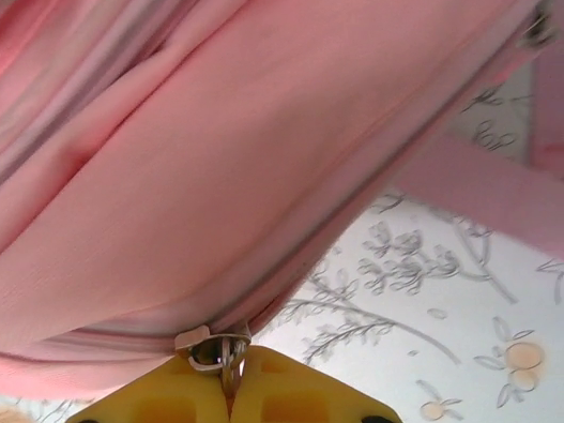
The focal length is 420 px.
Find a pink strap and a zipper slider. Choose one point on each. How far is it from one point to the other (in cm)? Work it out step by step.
Pink strap: at (513, 199), depth ≈ 16.3 cm
Zipper slider: at (213, 354), depth ≈ 8.7 cm
Difference in the image plane ≈ 12.1 cm
Depth difference = 16.3 - 8.7 = 7.6 cm
Distance = sqrt(difference in the image plane^2 + depth difference^2) = sqrt(12.1^2 + 7.6^2) = 14.3 cm
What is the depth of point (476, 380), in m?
0.169
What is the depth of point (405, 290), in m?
0.174
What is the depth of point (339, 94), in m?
0.104
